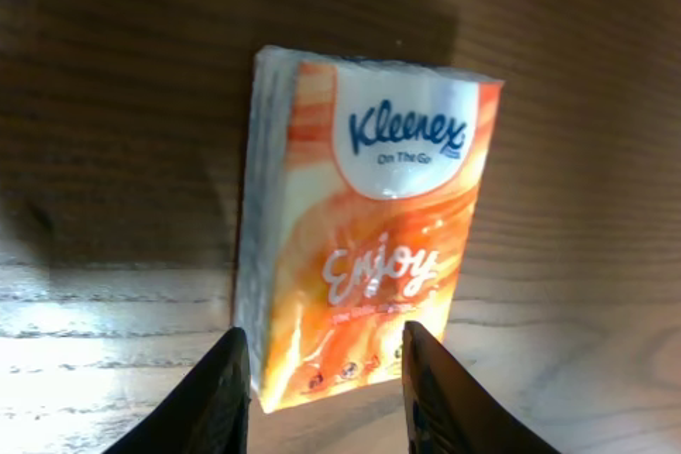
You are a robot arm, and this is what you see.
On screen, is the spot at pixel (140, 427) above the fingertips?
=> no
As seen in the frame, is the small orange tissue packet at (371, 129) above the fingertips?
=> yes
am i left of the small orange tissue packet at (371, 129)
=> yes
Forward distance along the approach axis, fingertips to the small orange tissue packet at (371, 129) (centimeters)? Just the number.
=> 1.6
